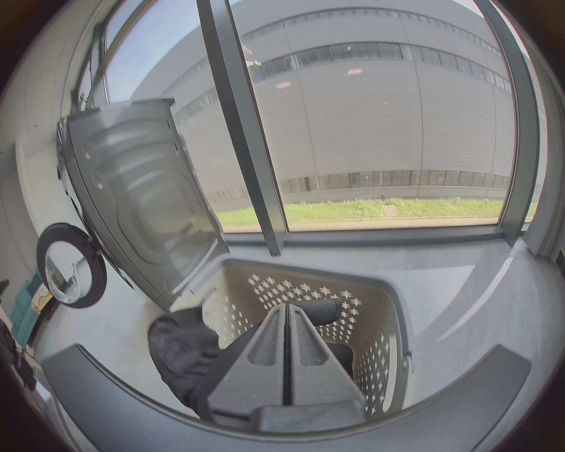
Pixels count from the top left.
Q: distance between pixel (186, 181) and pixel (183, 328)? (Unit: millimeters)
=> 492
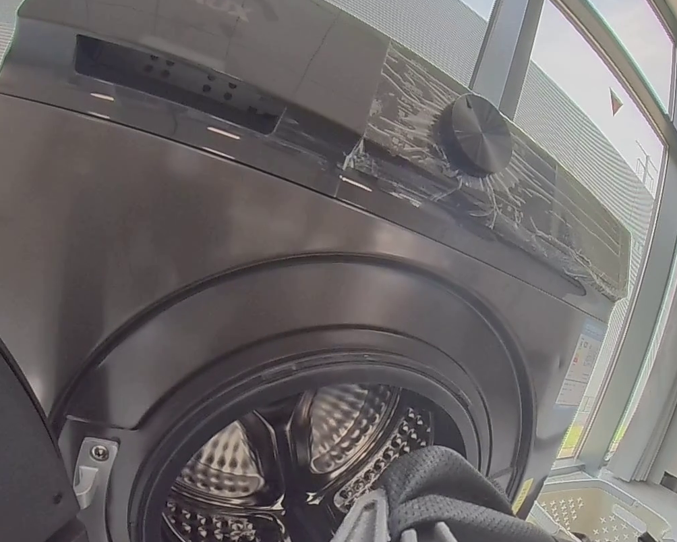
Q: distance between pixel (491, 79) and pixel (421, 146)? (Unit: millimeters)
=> 977
